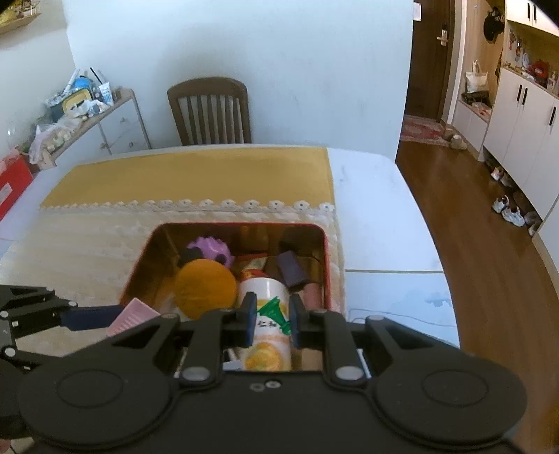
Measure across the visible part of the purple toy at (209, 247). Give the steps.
Actual size ≈ 4.3 cm
Edge pixels: (194, 241), (234, 258)
Apparent size = √((234 - 194)² + (258 - 241)²) = 43 px
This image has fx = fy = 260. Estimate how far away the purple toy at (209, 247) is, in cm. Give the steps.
Distance = focal length · actual size / apparent size = 260 · 4.3 / 43 = 26.0 cm
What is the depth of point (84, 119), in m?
0.80
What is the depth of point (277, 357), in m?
0.18
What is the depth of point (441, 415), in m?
0.04
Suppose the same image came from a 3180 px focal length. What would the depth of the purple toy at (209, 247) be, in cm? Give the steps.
Distance = focal length · actual size / apparent size = 3180 · 4.3 / 43 = 318.0 cm
